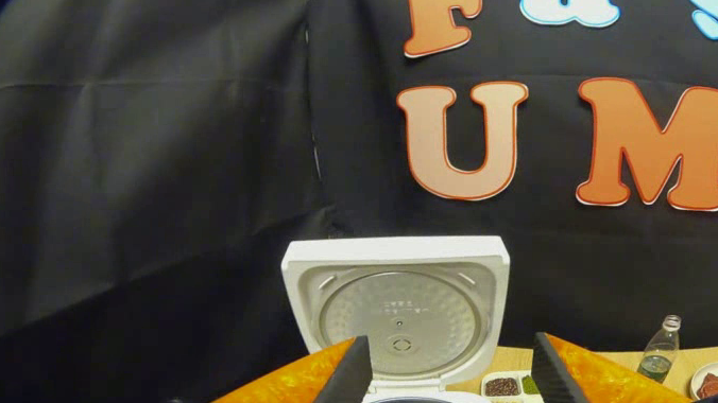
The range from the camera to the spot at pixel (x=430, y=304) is 36 cm.
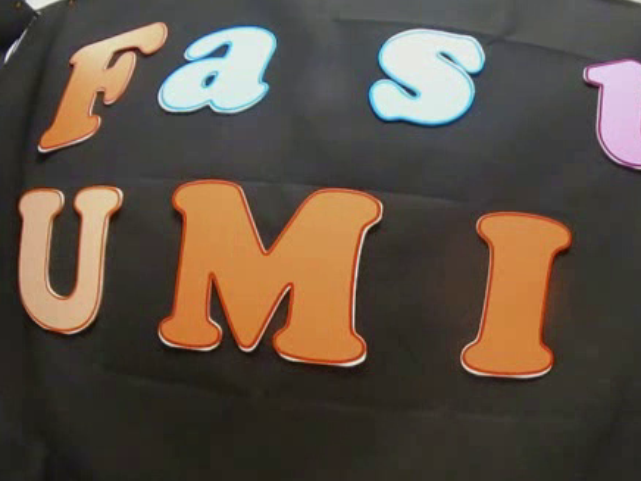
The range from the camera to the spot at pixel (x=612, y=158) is 75 cm.
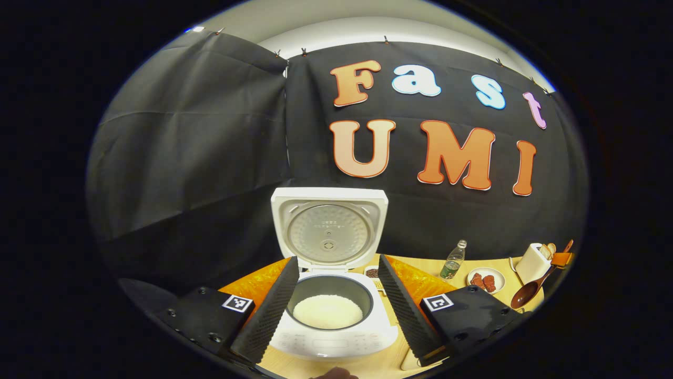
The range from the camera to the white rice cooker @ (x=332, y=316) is 32 cm.
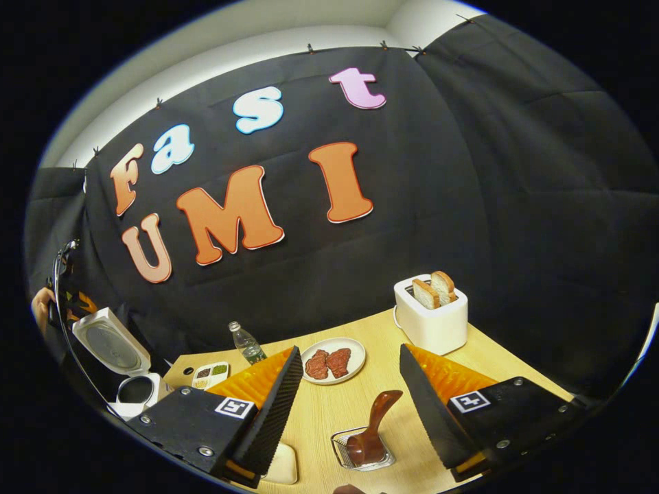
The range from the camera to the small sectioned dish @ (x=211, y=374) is 58 cm.
